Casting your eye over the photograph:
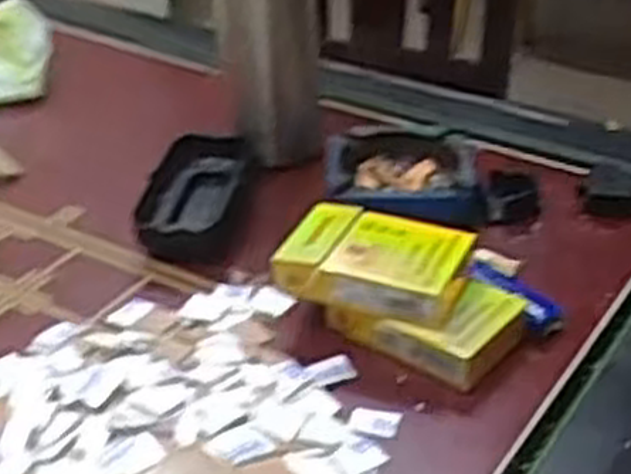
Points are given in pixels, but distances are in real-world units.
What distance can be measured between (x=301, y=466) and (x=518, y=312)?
141 millimetres

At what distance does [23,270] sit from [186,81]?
25.1 cm

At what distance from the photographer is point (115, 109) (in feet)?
2.756

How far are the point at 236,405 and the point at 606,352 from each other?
0.636 feet

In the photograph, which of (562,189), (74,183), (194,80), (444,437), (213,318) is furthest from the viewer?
(194,80)

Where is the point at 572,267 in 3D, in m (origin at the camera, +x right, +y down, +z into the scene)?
(0.146, 0.017, 0.636)

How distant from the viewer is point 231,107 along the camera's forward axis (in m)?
0.811

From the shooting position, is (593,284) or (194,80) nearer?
(593,284)

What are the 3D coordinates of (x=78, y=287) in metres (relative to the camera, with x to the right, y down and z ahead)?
(-0.131, 0.028, 0.639)

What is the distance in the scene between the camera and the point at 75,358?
0.557 metres

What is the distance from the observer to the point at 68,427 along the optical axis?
506 mm

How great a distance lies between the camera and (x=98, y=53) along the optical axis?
0.888 m

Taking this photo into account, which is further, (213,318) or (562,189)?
(562,189)

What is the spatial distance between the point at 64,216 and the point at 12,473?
0.237m

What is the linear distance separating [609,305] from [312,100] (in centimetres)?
30.4

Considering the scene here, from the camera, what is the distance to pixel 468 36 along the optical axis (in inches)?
108.80

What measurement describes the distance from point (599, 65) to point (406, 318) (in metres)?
2.191

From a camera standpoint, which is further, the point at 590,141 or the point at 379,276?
the point at 590,141

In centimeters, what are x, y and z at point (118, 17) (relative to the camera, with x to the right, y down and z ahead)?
(-16.8, -18.7, 98.6)

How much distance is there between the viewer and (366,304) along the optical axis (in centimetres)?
57.6

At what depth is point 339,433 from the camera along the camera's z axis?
0.524 metres

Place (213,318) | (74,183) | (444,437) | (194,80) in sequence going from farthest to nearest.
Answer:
(194,80) > (74,183) > (213,318) > (444,437)

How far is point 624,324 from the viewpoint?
59.4 cm
